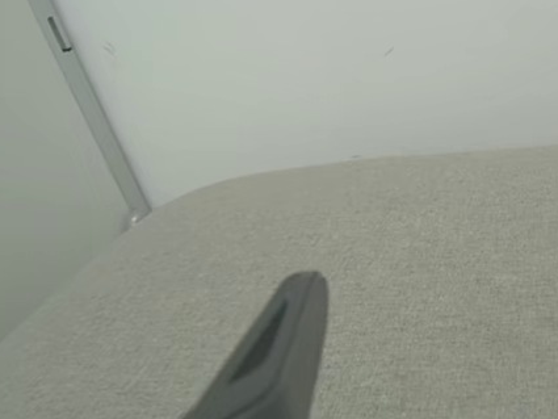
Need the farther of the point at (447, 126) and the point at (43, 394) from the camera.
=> Between the point at (447, 126) and the point at (43, 394), the more distant from the lens is the point at (447, 126).
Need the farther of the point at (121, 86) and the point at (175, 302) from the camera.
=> Between the point at (121, 86) and the point at (175, 302), the more distant from the lens is the point at (121, 86).
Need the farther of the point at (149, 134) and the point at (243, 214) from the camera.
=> Between the point at (149, 134) and the point at (243, 214), the more distant from the lens is the point at (149, 134).
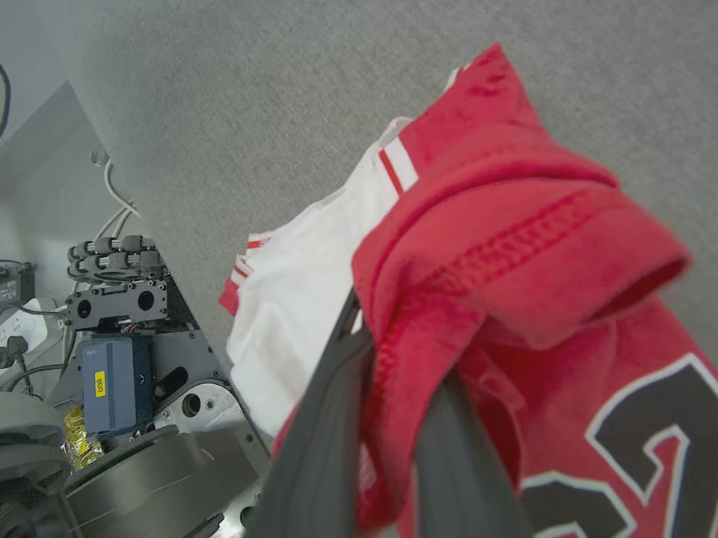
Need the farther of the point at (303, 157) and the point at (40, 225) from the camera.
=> Between the point at (303, 157) and the point at (40, 225), the more distant from the lens is the point at (40, 225).
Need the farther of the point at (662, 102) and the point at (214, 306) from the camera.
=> Between the point at (662, 102) and the point at (214, 306), the more distant from the lens is the point at (214, 306).
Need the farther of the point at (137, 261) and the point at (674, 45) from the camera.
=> Between the point at (137, 261) and the point at (674, 45), the more distant from the lens is the point at (137, 261).
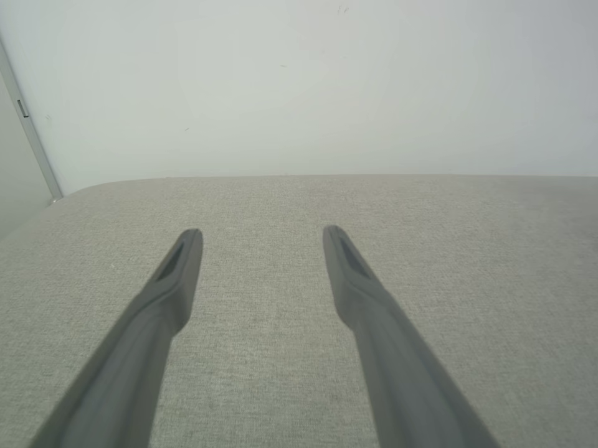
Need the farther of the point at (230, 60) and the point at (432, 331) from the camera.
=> Between the point at (230, 60) and the point at (432, 331), the more distant from the lens is the point at (230, 60).
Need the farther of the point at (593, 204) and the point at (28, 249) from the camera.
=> Between the point at (593, 204) and the point at (28, 249), the more distant from the lens is the point at (593, 204).
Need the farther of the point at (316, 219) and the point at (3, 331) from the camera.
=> Between the point at (316, 219) and the point at (3, 331), the more distant from the lens is the point at (316, 219).
